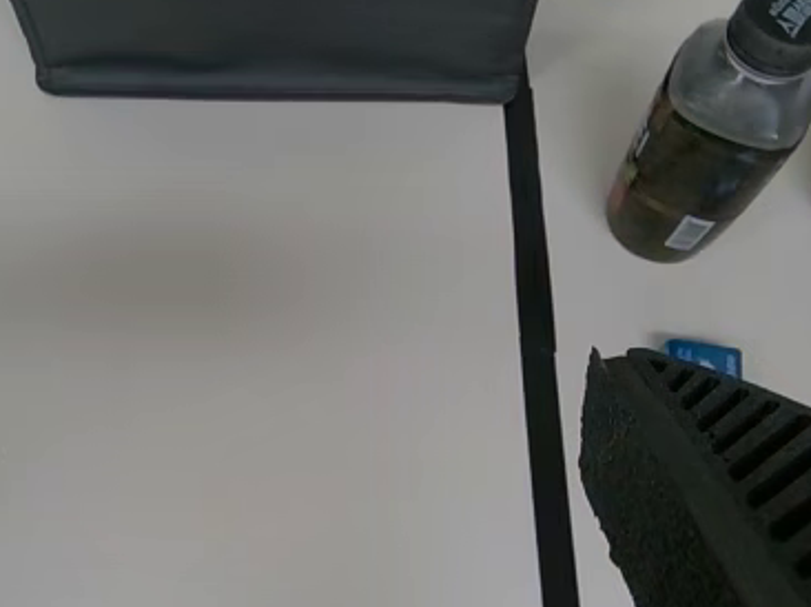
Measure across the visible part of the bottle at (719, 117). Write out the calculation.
Physical size ≈ 6.5 cm
Edge pixels: (662, 88), (790, 153)
Size in the image = √((790 − 662)² + (153 − 88)²) = 144 px
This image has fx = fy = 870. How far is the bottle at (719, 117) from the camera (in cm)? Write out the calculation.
Depth = focal length × physical size ÷ size in the image = 870 × 6.5 ÷ 144 = 39.3 cm
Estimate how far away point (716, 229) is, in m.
0.456
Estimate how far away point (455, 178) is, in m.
0.520
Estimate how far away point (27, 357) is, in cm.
46.7
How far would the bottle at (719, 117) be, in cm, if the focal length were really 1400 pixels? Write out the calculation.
Depth = focal length × physical size ÷ size in the image = 1400 × 6.5 ÷ 144 = 63.2 cm
